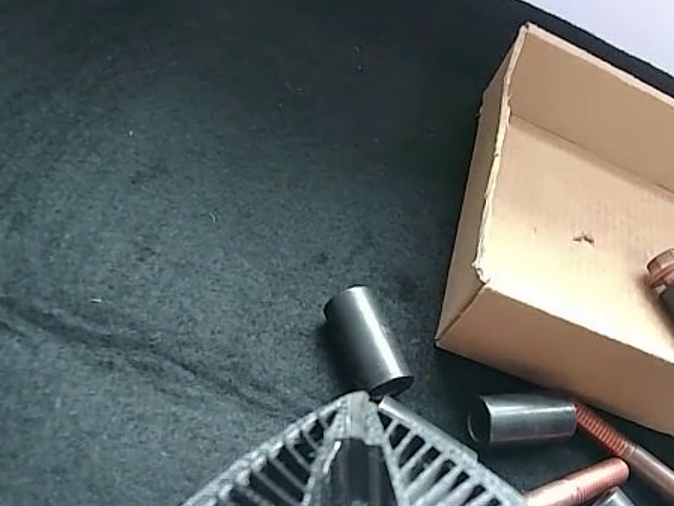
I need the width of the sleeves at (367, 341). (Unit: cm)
About 1.8 cm
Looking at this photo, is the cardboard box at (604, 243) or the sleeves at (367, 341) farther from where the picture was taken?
The cardboard box
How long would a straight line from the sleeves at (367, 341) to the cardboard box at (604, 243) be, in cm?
About 13.9 cm
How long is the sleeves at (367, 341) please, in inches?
About 1.3 in
